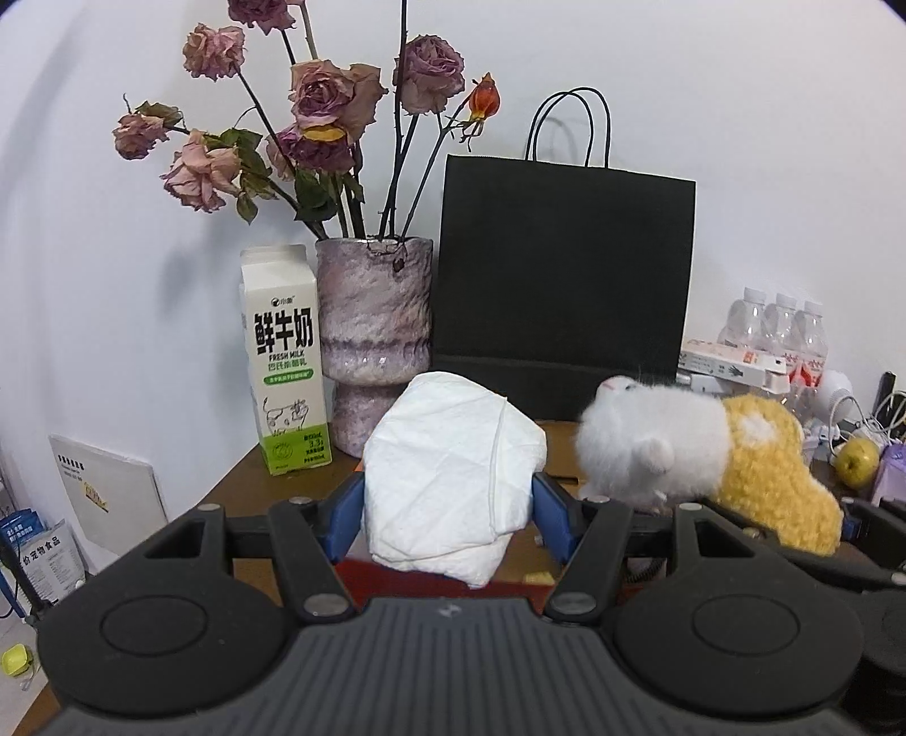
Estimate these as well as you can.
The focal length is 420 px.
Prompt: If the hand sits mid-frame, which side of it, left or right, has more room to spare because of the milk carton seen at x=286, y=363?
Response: Right.

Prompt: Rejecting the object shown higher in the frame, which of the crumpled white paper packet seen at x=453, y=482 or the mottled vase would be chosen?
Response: The crumpled white paper packet.

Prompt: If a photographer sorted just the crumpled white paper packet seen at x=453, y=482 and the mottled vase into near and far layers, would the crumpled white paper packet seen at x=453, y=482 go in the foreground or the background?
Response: The foreground.

